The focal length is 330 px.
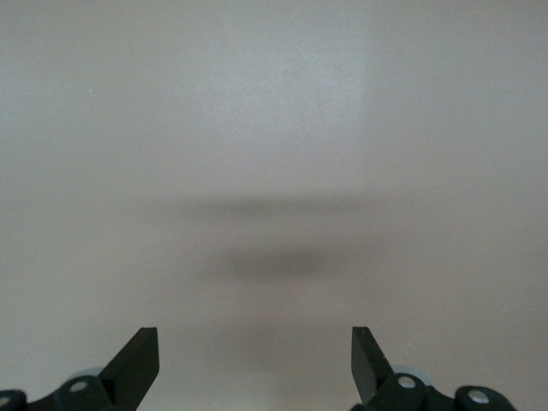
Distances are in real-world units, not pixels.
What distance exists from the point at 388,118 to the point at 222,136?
23.4 cm

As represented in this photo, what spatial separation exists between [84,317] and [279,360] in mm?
326

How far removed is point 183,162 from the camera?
479mm

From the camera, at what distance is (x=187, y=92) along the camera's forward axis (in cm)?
45.9

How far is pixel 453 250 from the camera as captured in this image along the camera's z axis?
49.9cm

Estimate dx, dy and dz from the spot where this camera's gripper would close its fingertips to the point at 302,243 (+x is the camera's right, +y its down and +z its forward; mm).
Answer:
(49, -10, 337)

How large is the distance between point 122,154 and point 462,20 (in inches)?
19.66

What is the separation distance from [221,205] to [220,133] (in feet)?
0.341

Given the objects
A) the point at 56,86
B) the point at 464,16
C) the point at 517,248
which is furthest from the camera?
the point at 517,248

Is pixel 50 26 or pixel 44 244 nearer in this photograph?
pixel 50 26

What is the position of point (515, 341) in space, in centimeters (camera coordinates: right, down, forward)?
(38.5, 21.2, 52.9)

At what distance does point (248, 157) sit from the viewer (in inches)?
18.75

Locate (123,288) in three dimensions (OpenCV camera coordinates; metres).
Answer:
(-0.242, 0.126, 0.523)

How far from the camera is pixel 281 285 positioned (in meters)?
0.516

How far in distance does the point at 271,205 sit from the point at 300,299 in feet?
0.513

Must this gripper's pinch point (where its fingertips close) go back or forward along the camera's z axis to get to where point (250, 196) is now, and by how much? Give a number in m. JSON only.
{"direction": "forward", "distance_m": 0.324}

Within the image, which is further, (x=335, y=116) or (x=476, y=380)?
(x=476, y=380)

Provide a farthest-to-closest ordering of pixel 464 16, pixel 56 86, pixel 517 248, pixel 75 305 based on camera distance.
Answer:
1. pixel 75 305
2. pixel 517 248
3. pixel 56 86
4. pixel 464 16

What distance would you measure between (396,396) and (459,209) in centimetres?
45.6

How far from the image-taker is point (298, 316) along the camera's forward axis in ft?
1.730

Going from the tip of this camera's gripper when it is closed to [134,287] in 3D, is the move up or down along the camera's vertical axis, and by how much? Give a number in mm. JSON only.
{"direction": "down", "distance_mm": 61}

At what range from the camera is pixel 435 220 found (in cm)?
49.0

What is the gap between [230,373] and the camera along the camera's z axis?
21.75 inches

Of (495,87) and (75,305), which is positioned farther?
(75,305)

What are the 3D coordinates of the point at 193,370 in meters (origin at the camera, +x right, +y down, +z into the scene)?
(-0.140, 0.270, 0.552)

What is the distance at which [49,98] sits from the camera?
46.4 centimetres

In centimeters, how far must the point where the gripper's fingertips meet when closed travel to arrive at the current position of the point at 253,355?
42.1
